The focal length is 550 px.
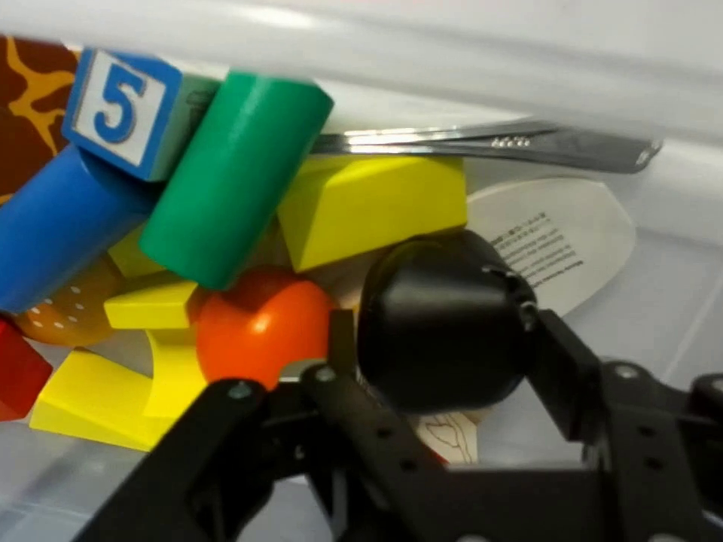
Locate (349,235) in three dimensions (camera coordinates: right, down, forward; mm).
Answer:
(-4, -11, 175)

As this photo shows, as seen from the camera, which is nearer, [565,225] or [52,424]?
[565,225]

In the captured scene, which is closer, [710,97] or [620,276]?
[710,97]

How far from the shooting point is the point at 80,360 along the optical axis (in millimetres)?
226

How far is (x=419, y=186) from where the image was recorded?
17.2 centimetres

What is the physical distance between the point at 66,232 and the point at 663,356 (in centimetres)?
21.2

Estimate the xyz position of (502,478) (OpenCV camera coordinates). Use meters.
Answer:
(0.024, 0.035, 0.094)

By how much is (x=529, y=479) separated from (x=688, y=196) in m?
0.128

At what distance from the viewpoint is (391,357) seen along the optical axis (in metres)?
0.160

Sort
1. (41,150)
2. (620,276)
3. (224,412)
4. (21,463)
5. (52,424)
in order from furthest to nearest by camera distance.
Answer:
(21,463), (52,424), (620,276), (41,150), (224,412)

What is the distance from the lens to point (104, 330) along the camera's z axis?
8.43 inches

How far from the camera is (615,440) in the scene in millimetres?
94

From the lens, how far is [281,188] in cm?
15.1

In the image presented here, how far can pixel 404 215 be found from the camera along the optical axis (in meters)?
0.175

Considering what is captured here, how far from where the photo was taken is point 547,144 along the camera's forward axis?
6.49 inches

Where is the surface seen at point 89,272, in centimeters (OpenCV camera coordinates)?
(-9.7, 0.1, 19.4)

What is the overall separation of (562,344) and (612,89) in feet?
0.273

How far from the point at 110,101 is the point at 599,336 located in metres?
0.182

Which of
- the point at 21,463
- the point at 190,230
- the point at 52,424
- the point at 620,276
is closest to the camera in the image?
the point at 190,230

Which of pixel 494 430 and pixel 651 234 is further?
pixel 494 430

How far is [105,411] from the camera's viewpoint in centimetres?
21.7

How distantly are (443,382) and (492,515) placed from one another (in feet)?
0.276

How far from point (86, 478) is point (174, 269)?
16.9 centimetres
